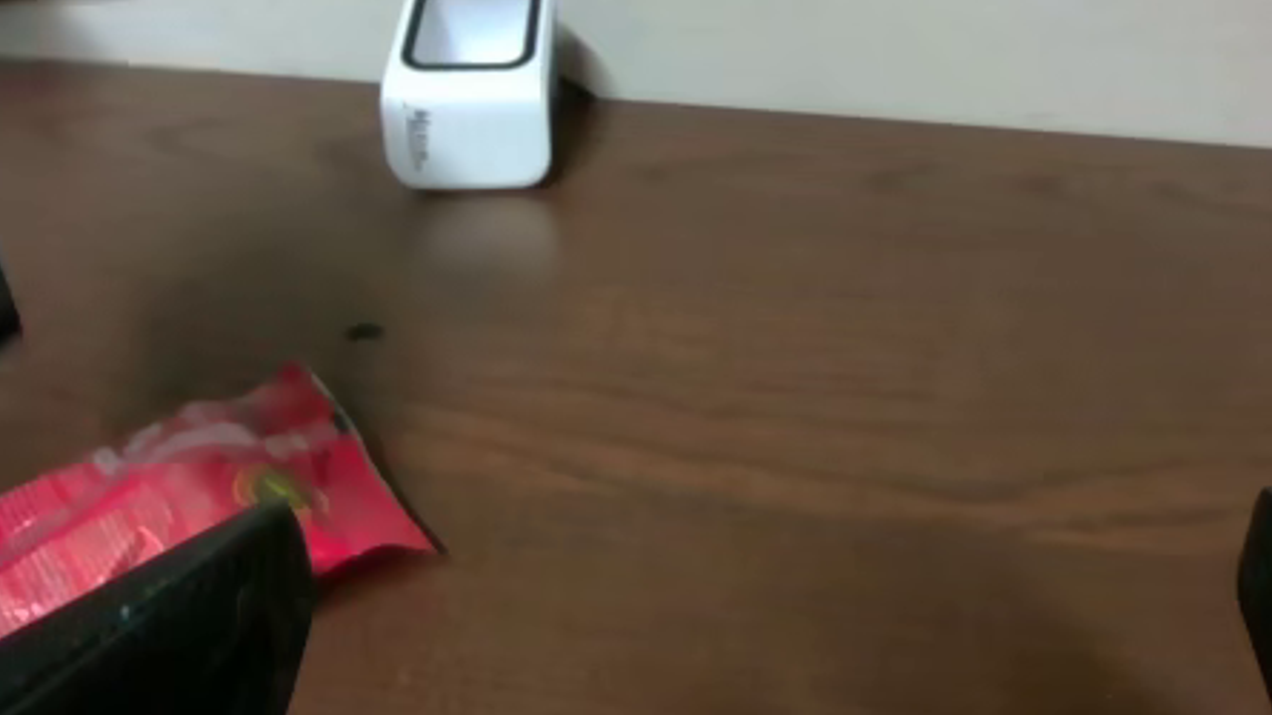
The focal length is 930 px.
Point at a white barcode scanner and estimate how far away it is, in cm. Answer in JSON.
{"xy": [467, 84], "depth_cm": 47.8}
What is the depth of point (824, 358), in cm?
38.6
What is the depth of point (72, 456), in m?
0.33
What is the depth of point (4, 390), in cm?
35.9
